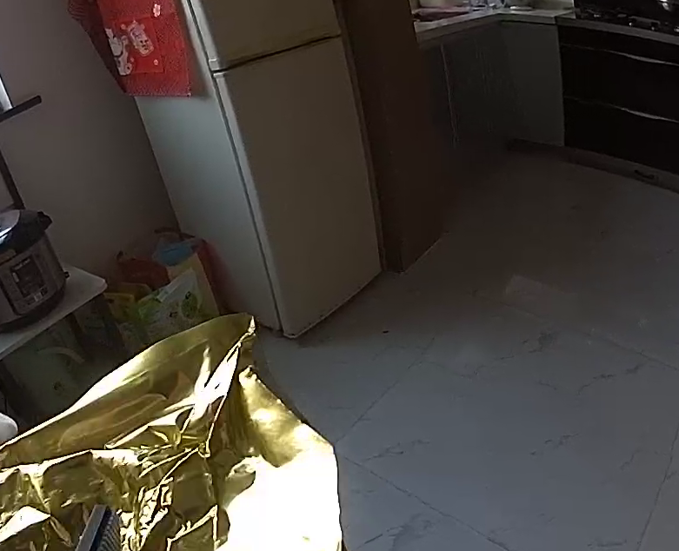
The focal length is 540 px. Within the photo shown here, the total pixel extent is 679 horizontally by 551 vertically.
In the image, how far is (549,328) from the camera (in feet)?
5.245

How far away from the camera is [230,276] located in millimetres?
1698

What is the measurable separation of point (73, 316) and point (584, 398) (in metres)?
1.530

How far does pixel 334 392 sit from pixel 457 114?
5.054 feet

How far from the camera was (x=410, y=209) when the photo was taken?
1910mm

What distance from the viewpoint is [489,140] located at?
283.0cm

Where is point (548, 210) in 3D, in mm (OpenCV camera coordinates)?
(941, -316, 2266)

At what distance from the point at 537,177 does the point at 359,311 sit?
1404 mm

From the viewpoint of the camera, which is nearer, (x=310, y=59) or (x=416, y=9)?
(x=310, y=59)

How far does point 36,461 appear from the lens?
0.387ft

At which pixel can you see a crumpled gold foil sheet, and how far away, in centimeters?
(159, 541), 10.0 centimeters

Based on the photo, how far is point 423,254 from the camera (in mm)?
2040

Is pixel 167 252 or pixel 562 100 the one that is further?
pixel 562 100

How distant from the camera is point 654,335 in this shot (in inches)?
59.59

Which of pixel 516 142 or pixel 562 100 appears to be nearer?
pixel 562 100

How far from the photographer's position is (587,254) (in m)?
1.937

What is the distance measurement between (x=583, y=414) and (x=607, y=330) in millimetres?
386

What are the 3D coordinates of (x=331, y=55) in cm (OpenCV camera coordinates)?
(0.7, -64.7, 148.5)
